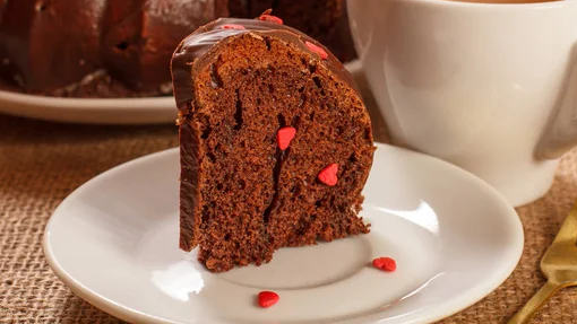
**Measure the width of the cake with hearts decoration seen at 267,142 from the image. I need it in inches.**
2.7 inches

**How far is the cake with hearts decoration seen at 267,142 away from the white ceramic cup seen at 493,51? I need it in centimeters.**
7.7 centimeters

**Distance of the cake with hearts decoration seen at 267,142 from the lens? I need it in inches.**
16.2 inches

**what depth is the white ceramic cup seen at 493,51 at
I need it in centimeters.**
43.6 centimeters

